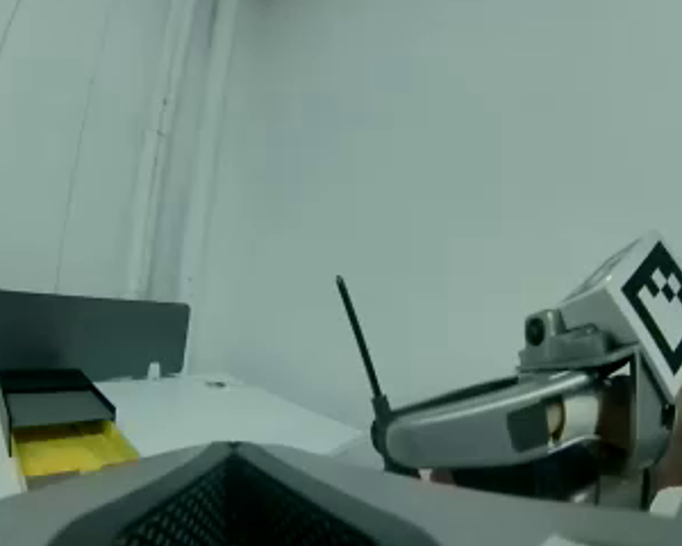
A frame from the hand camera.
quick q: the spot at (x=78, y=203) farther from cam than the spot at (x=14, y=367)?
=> yes
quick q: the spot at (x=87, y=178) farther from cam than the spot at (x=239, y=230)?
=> no
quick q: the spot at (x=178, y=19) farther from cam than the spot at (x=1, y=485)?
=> yes
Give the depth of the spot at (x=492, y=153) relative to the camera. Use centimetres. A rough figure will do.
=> ~88 centimeters
